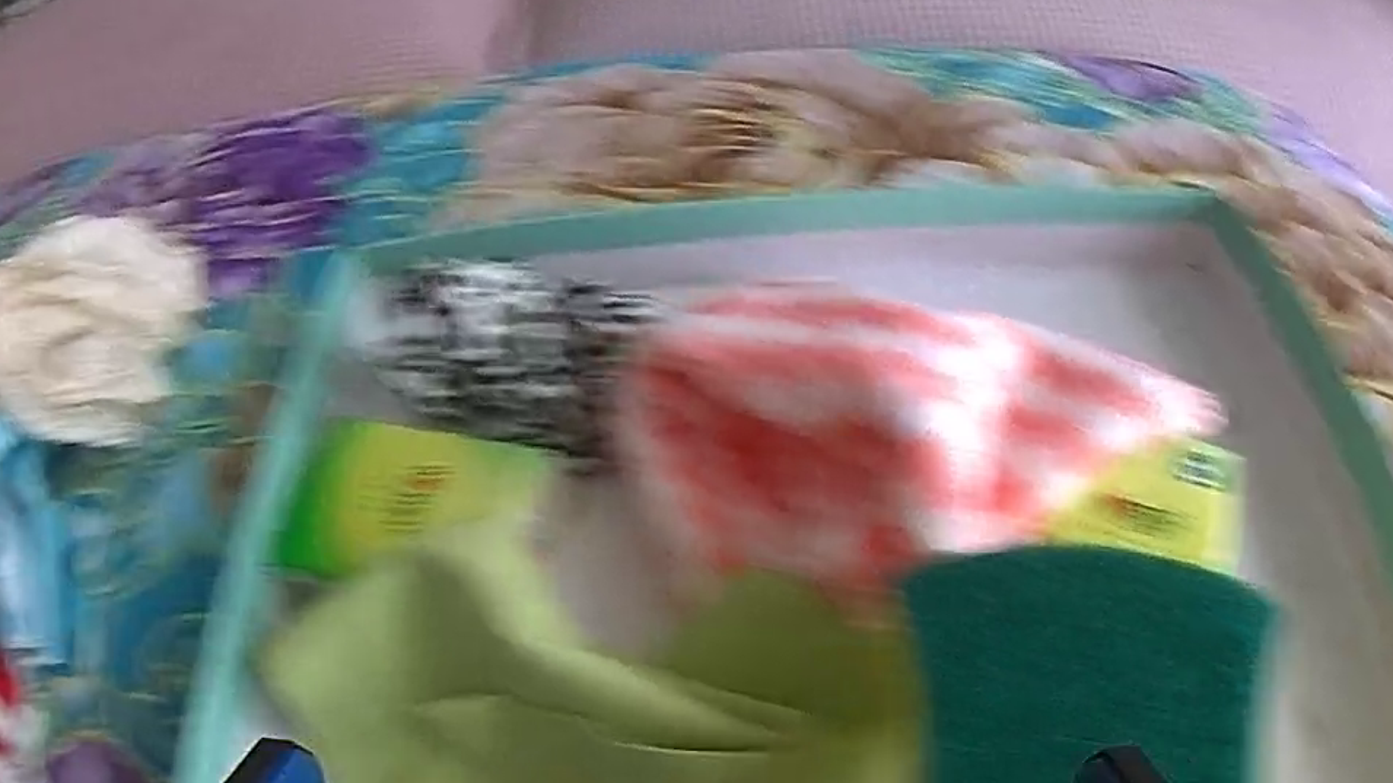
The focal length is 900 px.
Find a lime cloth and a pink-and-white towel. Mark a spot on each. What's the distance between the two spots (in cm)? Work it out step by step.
Lime cloth: pixel (559, 726), depth ≈ 17.3 cm
Pink-and-white towel: pixel (894, 420), depth ≈ 17.6 cm
Gap in the image plane ≈ 9.0 cm
Depth gap = 17.6 - 17.3 = 0.3 cm
Distance = sqrt(gap in the image plane^2 + depth gap^2) = sqrt(9.0^2 + 0.3^2) = 9.0 cm
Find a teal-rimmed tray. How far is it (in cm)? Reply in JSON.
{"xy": [1361, 449], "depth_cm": 19.3}
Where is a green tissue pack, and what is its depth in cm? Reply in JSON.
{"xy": [398, 493], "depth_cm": 21.4}
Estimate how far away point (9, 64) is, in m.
0.55
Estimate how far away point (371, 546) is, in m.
0.21
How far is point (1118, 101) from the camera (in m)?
0.35
